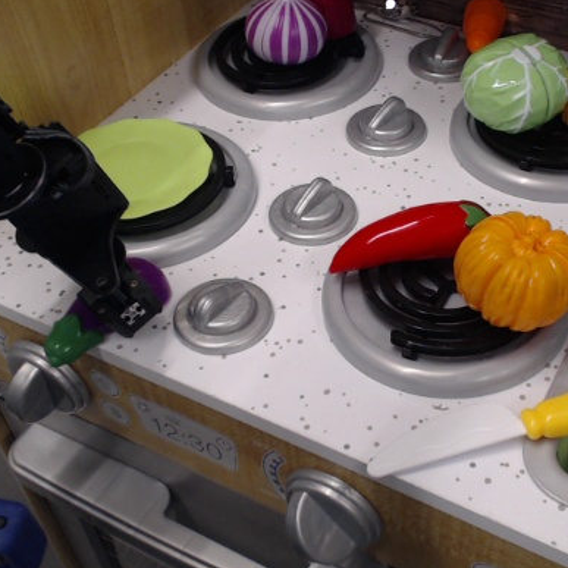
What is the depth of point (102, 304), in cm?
43.6
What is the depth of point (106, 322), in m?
0.445
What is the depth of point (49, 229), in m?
0.421
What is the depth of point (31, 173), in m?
0.401
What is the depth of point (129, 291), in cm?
44.4
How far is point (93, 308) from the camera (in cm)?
43.4
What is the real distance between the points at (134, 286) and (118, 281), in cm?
1.1
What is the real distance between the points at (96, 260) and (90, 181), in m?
0.038
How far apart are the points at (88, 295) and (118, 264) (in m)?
0.021
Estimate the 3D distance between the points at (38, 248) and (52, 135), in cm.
5.4
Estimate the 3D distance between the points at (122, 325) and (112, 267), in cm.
5.3
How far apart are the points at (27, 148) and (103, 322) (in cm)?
9.1
